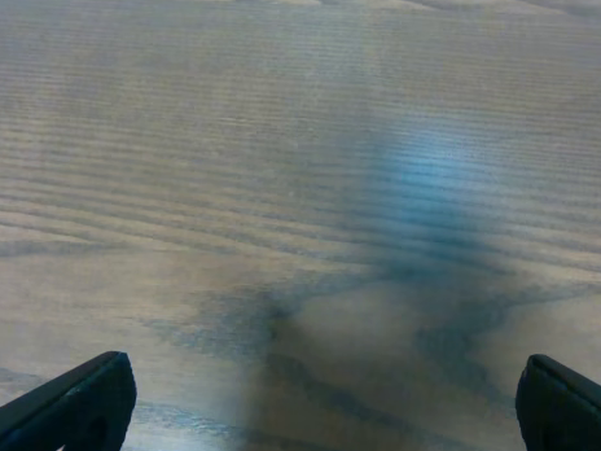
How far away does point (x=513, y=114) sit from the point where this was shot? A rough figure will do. 23 cm
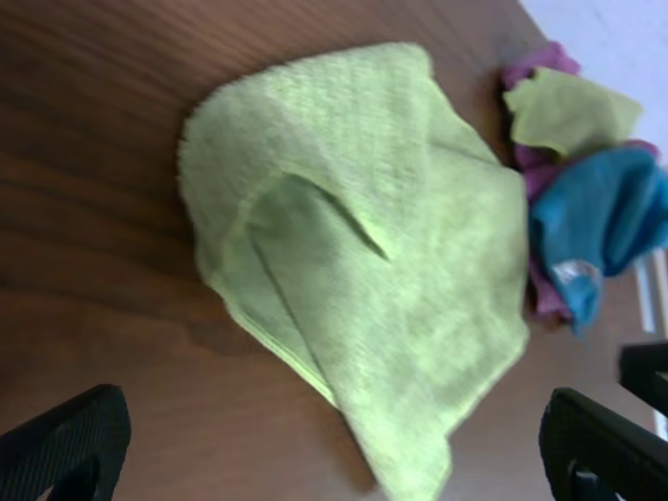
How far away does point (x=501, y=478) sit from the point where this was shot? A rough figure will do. 31 cm
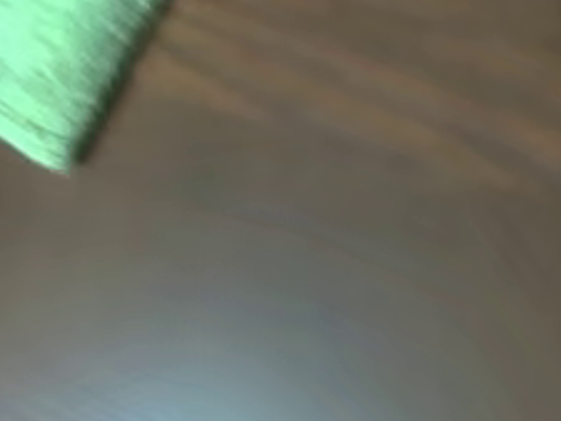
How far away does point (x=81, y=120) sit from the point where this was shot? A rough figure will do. 33 cm
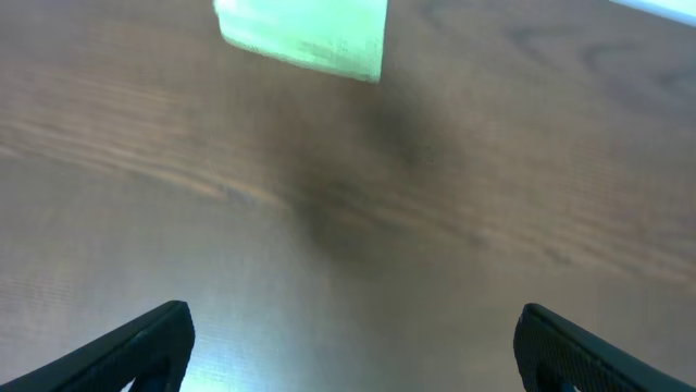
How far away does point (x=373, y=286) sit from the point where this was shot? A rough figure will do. 30 cm
